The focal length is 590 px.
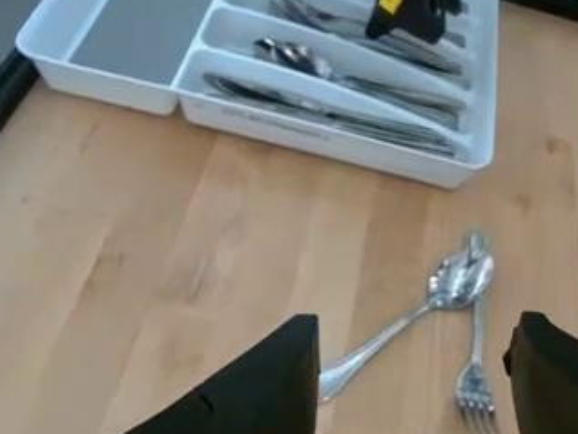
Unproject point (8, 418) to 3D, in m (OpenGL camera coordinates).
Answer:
(-0.168, -0.122, -0.378)

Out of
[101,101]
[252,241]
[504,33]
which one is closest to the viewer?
[252,241]

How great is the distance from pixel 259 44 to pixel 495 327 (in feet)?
1.035

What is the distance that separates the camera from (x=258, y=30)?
1.795 feet

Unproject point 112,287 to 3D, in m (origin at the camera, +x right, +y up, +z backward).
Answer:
(-0.121, -0.049, -0.431)

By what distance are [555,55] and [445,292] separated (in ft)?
1.165

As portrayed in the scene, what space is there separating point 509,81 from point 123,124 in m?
0.384

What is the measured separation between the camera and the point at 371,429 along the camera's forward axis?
0.389m

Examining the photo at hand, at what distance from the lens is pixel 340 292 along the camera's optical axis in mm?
445

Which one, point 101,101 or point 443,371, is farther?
point 101,101

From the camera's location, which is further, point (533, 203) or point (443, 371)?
point (533, 203)

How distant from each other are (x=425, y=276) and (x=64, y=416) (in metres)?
0.270

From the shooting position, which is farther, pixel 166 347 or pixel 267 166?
pixel 267 166

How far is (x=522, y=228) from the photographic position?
0.495 m

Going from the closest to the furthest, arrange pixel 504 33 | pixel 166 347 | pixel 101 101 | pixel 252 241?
pixel 166 347 < pixel 252 241 < pixel 101 101 < pixel 504 33

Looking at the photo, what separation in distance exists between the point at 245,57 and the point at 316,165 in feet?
0.353

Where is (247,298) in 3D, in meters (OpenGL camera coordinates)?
(-0.029, -0.059, -0.435)

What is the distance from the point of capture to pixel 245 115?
489mm

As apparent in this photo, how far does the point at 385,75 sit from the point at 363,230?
6.39 inches

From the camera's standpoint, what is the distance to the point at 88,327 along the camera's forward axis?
1.356 ft

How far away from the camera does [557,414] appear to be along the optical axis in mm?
82

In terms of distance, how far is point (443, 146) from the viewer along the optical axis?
514mm

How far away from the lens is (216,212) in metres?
0.474
